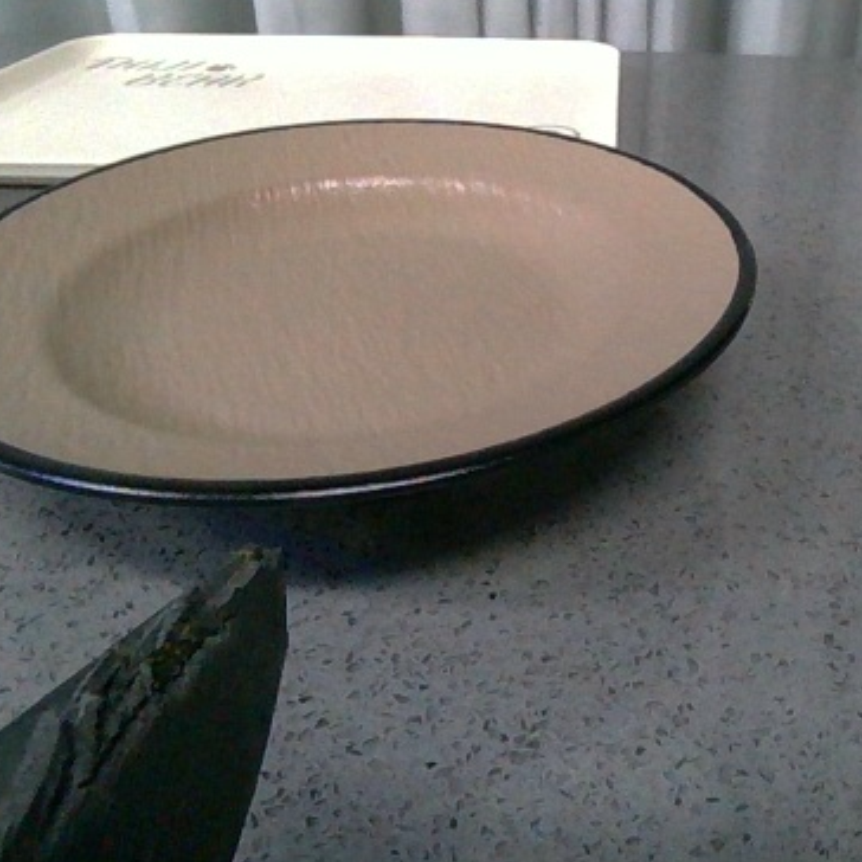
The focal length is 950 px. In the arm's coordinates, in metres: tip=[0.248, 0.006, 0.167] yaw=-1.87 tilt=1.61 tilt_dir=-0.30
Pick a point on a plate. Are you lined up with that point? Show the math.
Plate: pixel (325, 294)
Spot straight below the gripper: below the image
Offset right in the image ≈ -0.089 m
Offset up in the image ≈ 0.203 m
Image right, in the arm's axes = (cos(yaw), sin(yaw)) = (cos(-1.87), sin(-1.87)) = (-0.295, -0.956)
Image up, in the arm's axes = (-sin(yaw), cos(yaw)) = (0.956, -0.295)
Move = offset right * image right + offset up * image up = -0.089 * (-0.295, -0.956) + 0.203 * (0.956, -0.295) = (0.220, 0.025) m
Target = tip + move = (0.248, 0.006) + (0.220, 0.025) = (0.468, 0.031) m
Distance to move = sqrt(0.220^2 + 0.025^2) = 0.221 m
Lined up (within 0.02 m)? 0.221 >= 0.02, so no
